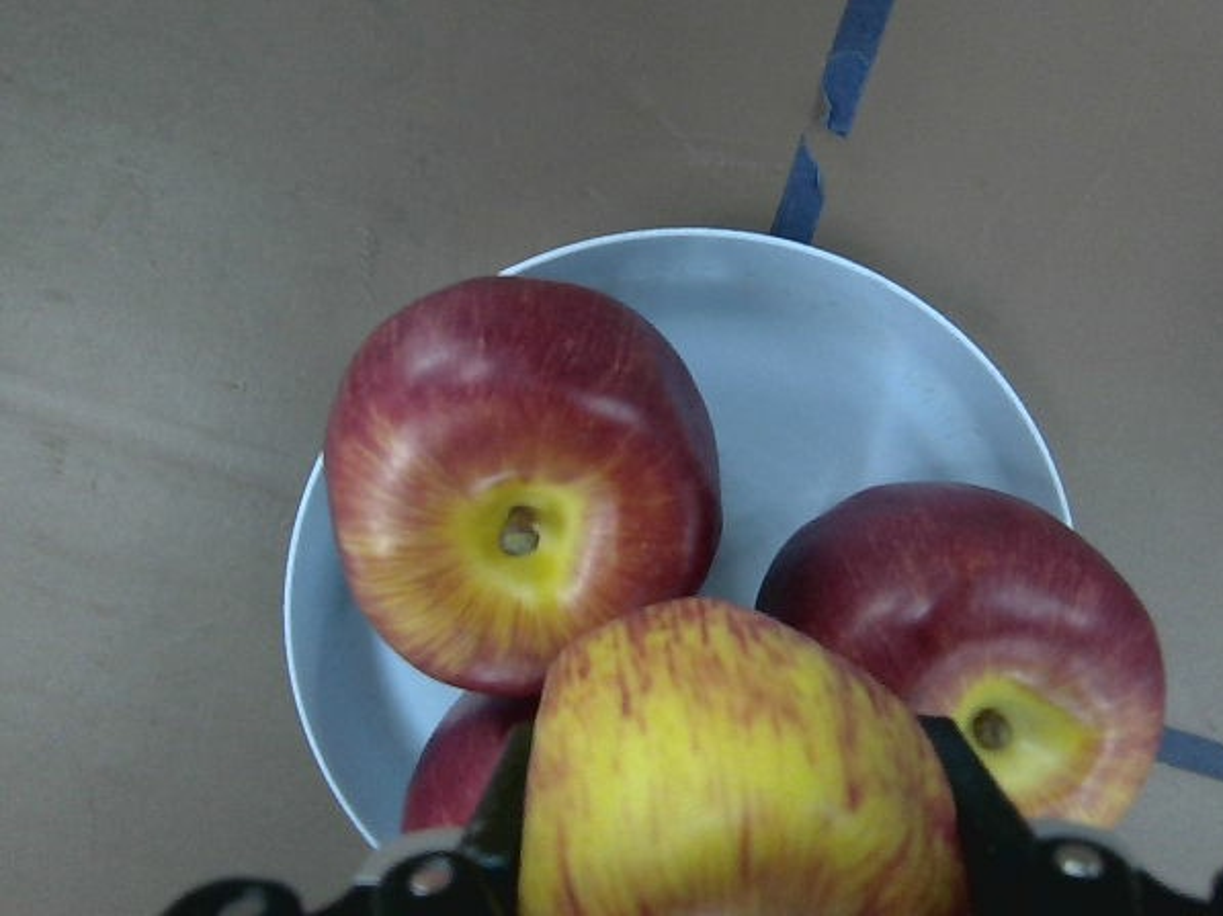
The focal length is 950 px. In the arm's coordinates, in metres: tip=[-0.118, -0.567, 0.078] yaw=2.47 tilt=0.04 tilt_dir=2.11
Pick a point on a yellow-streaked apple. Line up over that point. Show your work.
Yellow-streaked apple: at (738, 773)
Spot straight below the gripper: (698, 622)
Error right in the image: about -0.004 m
Error up in the image: about 0.026 m (measured in the arm's xy plane; from this camera angle, the point appears below the landing spot)
Image right, in the arm's axes = (cos(yaw), sin(yaw)) = (cos(2.47), sin(2.47)) = (-0.783, 0.622)
Image up, in the arm's axes = (-sin(yaw), cos(yaw)) = (-0.622, -0.783)
Move = error right * image right + error up * image up = -0.004 * (-0.783, 0.622) + 0.026 * (-0.622, -0.783) = (-0.013, -0.023) m
Goal = tip + move = (-0.118, -0.567) + (-0.013, -0.023) = (-0.131, -0.590) m
Length of the move = sqrt((-0.013)^2 + (-0.023)^2) = 0.026 m
Lined up to begin with (within 0.02 m)? 0.026 >= 0.02, so no
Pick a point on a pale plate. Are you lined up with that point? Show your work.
Pale plate: at (904, 371)
Spot straight below the gripper: (698, 622)
Error right in the image: about 0.046 m
Error up in the image: about 0.062 m
Image right, in the arm's axes = (cos(yaw), sin(yaw)) = (cos(2.47), sin(2.47)) = (-0.783, 0.622)
Image up, in the arm's axes = (-sin(yaw), cos(yaw)) = (-0.622, -0.783)
Move = error right * image right + error up * image up = 0.046 * (-0.783, 0.622) + 0.062 * (-0.622, -0.783) = (-0.075, -0.020) m
Goal = tip + move = (-0.118, -0.567) + (-0.075, -0.020) = (-0.193, -0.587) m
Length of the move = sqrt((-0.075)^2 + (-0.020)^2) = 0.078 m
Lined up (within 0.02 m)? 0.078 >= 0.02, so no
